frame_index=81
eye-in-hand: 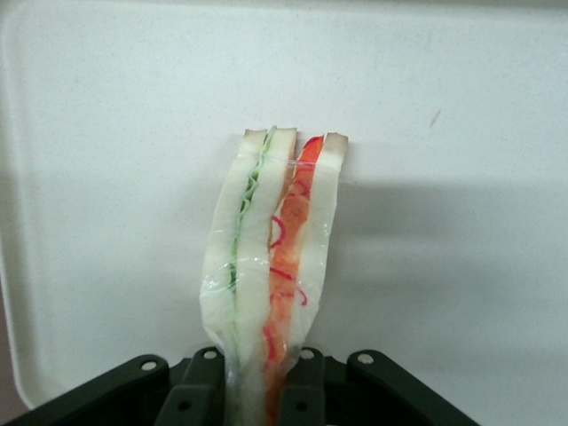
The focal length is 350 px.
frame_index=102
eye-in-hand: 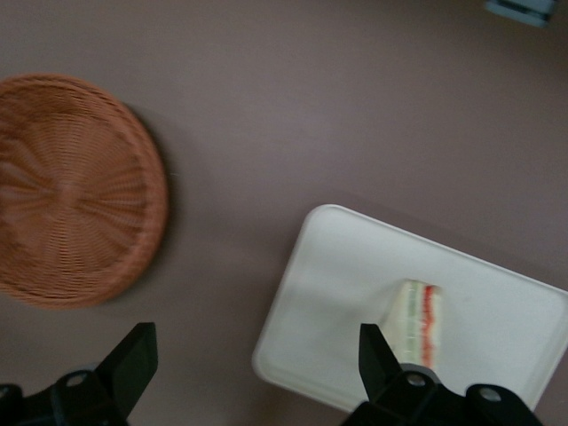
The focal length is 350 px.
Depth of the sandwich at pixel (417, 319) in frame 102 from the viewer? Approx. 416 mm
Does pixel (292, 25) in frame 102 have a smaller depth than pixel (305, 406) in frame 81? No
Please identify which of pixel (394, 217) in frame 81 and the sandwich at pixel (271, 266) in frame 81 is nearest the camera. The sandwich at pixel (271, 266) in frame 81
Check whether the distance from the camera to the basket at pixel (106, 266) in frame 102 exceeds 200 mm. Yes
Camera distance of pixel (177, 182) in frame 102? Approx. 465 mm
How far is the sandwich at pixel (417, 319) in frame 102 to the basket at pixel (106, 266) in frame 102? Approx. 413 mm
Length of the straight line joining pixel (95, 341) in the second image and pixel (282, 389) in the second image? Approx. 283 mm
